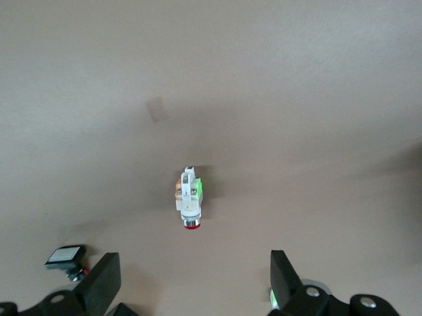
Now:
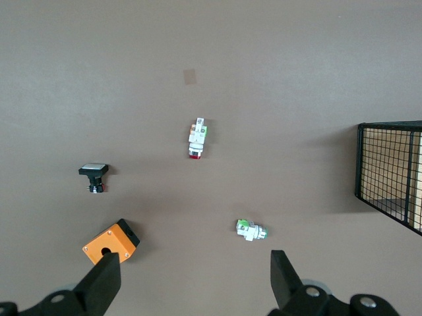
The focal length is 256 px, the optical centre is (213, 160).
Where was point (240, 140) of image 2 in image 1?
[253, 187]
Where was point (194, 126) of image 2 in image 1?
[179, 187]
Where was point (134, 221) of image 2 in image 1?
[137, 303]
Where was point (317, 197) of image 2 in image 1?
[384, 246]
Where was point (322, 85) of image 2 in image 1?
[375, 79]
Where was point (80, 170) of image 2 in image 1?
[47, 264]
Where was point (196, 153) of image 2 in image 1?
[193, 222]
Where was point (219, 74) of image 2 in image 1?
[201, 97]
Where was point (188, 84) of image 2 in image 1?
[159, 122]
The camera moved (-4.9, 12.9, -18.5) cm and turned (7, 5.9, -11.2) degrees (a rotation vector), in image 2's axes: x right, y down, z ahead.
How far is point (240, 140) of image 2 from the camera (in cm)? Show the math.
In image 1: (253, 187)
Lens distortion: small
With the camera's turn undone = (253, 187) rotated by (-7, -5.9, 11.2) degrees = (218, 223)
Disparity in y = 223 - 140 = 83 px
Pixels from centre = 223 - 160 = 63 px
Depth = (focal length · move down - pixels from centre · move ahead) / disparity = (256 · 12.9 - 63 · (-18.5)) / 83 = (3302.4 - (-1165.5)) / 83 = 4467.9 / 83 = 53.8 cm
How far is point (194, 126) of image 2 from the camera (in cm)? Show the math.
In image 1: (179, 187)
Lens distortion: small
With the camera's turn undone = (179, 187) rotated by (-7, -5.9, 11.2) degrees = (143, 210)
Disparity in y = 210 - 126 = 84 px
Pixels from centre = 210 - 160 = 50 px
Depth = (focal length · move down - pixels from centre · move ahead) / disparity = (256 · 12.9 - 50 · (-18.5)) / 84 = (3302.4 - (-925)) / 84 = 4227.4 / 84 = 50.3 cm
